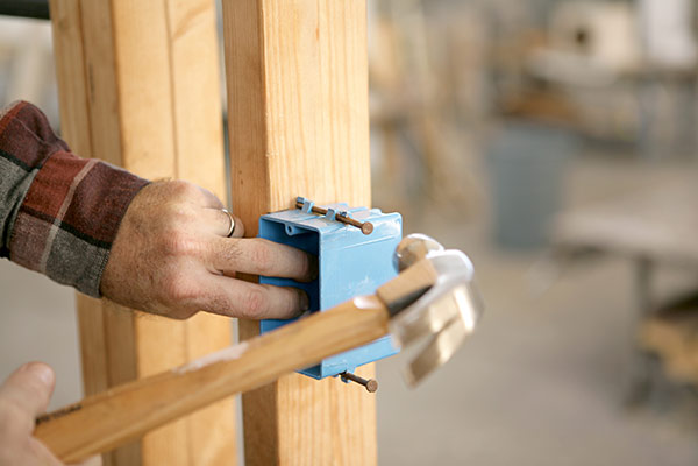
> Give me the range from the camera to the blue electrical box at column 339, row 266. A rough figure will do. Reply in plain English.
The estimated depth of the blue electrical box at column 339, row 266 from the camera is 26 in.
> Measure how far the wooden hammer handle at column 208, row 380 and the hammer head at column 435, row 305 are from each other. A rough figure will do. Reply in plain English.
A straight line from the wooden hammer handle at column 208, row 380 to the hammer head at column 435, row 305 would be 5 in long.
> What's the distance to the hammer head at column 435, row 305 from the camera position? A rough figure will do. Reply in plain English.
The camera sees the hammer head at column 435, row 305 at a depth of 22 in.
